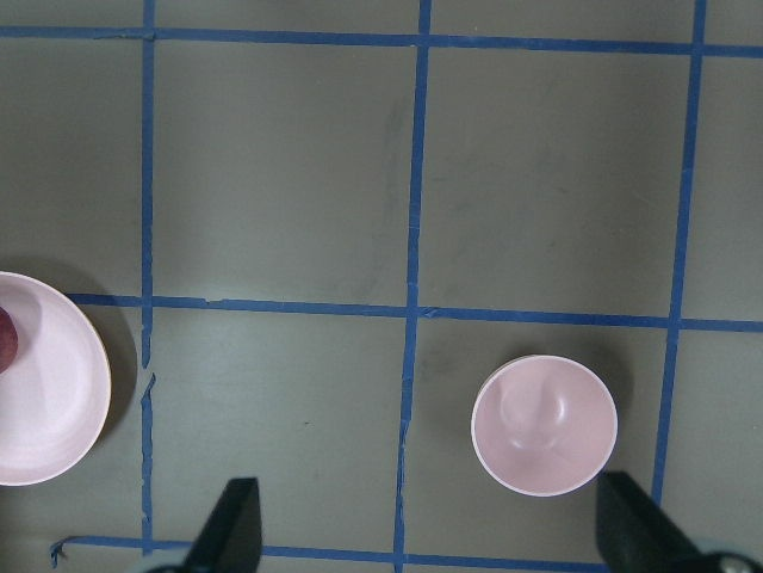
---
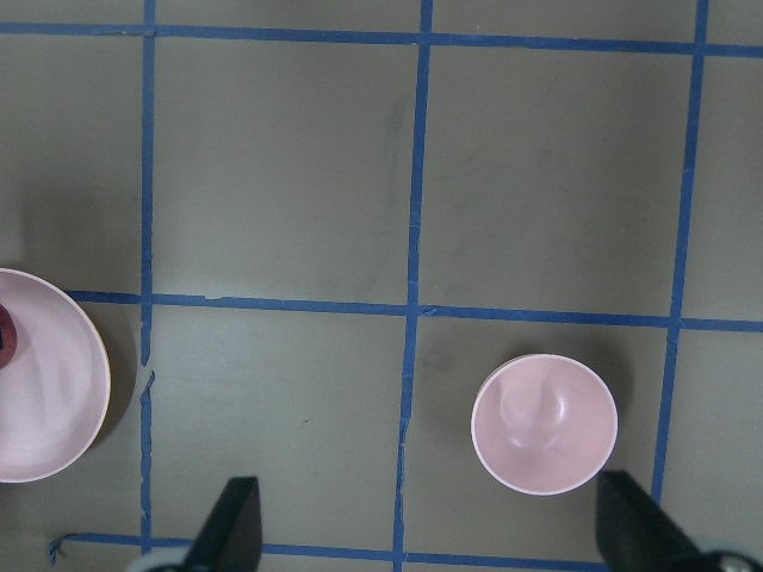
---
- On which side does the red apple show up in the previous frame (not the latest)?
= left
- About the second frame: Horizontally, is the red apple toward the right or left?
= left
